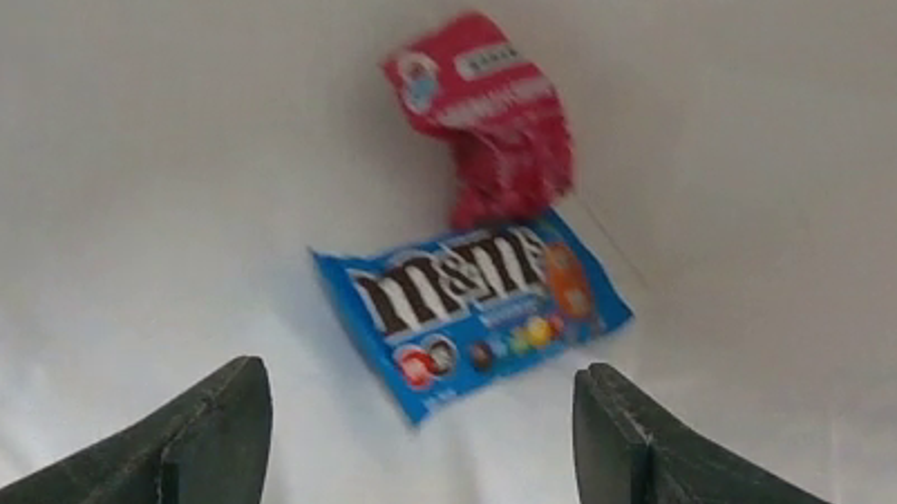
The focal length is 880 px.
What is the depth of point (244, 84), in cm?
30.0
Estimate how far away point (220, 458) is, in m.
0.118
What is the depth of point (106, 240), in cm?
27.0
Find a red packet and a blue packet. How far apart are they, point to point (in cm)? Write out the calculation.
Red packet: pixel (470, 92), depth ~ 31.3 cm
Blue packet: pixel (455, 312), depth ~ 31.9 cm
Gap in the image plane ~ 7.8 cm
Depth gap = 31.9 - 31.3 = 0.6 cm
Distance = sqrt(gap in the image plane**2 + depth gap**2) = sqrt(7.8**2 + 0.6**2) = 7.8 cm
